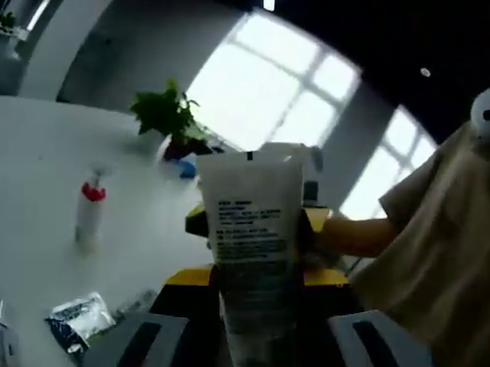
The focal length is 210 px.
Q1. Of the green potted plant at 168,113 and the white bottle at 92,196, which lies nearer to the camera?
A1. white bottle

